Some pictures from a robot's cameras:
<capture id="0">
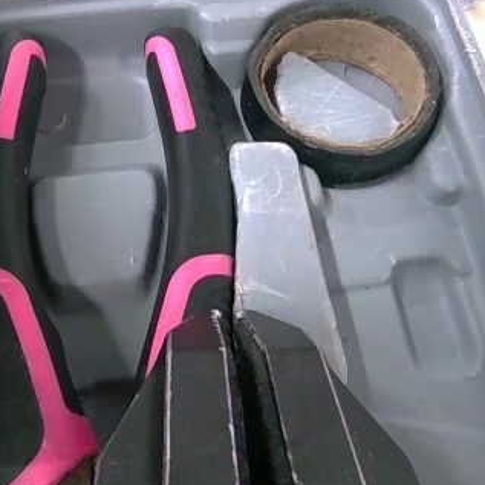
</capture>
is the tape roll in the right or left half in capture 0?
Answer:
right
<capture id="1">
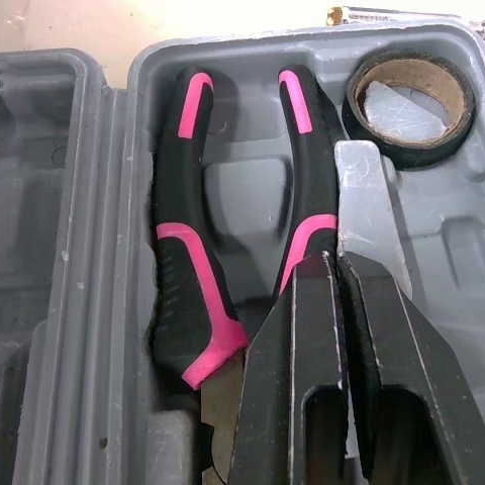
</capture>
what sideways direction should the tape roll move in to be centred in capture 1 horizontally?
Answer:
left
